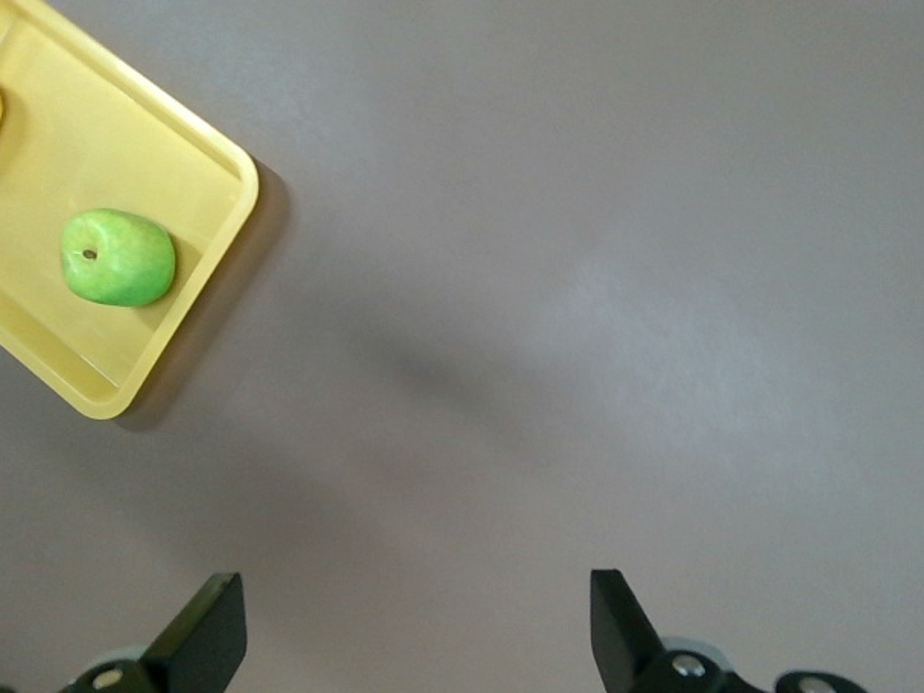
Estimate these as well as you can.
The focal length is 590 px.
How far is the round green apple at x=116, y=254 laterally from where the fingertips are? Answer: It's 0.243 meters to the left.
Tell me the up/down offset of the round green apple at x=116, y=254 relative to the end effector's line of sight in the wrist image. Answer: Offset is 0.112 meters up.
Can you tell how far the round green apple at x=116, y=254 is from the camera? Answer: It's about 0.440 meters away.
